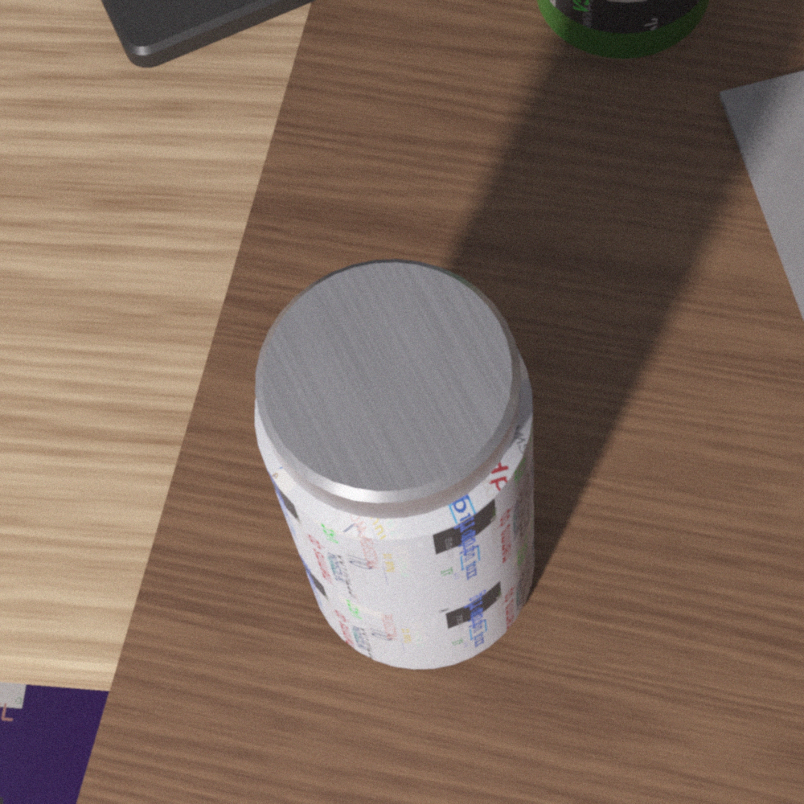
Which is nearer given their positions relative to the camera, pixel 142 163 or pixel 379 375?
pixel 379 375

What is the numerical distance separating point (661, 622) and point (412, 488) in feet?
0.52

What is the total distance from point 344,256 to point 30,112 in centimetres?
12.5

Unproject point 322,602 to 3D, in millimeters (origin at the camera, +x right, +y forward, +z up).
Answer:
(-23, 526, -57)

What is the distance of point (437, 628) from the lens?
1.658ft

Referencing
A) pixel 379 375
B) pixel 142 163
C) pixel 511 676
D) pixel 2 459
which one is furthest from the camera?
pixel 142 163

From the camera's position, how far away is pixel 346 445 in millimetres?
422

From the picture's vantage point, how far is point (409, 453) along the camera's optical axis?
42.1cm

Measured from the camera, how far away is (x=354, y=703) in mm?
546

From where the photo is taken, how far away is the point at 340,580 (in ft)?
1.57

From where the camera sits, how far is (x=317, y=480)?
421 millimetres

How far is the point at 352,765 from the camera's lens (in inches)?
21.21

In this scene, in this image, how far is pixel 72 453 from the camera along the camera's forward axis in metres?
0.58

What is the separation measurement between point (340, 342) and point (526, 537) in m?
0.10

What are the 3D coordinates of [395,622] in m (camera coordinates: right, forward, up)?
(-0.002, 0.499, -0.060)

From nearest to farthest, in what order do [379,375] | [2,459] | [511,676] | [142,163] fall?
[379,375], [511,676], [2,459], [142,163]

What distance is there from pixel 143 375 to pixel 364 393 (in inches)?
7.21

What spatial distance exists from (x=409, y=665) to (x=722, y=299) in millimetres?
157

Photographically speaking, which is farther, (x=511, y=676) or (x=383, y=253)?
(x=383, y=253)

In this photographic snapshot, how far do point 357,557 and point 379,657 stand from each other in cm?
9.5

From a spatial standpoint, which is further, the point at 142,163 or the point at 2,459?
the point at 142,163

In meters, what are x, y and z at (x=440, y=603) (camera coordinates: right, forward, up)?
(0.010, 0.485, -0.053)

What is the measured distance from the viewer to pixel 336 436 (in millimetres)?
423
